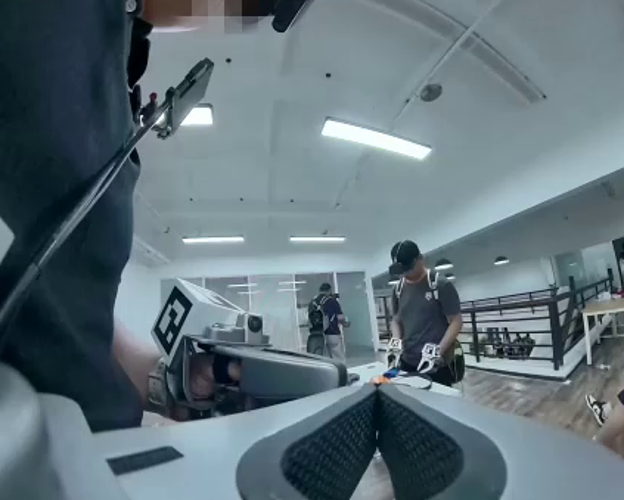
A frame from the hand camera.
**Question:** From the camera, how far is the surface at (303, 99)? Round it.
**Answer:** 257 cm

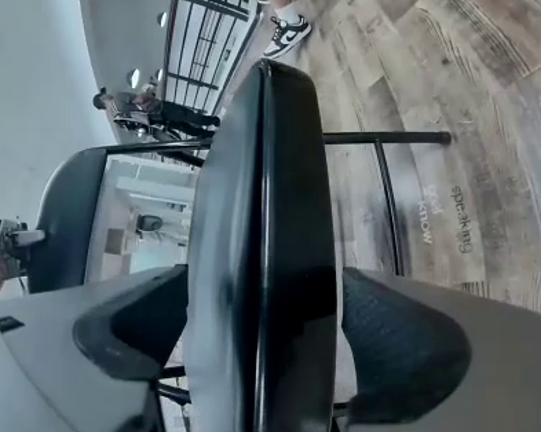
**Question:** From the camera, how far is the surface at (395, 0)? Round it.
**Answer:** 35 cm

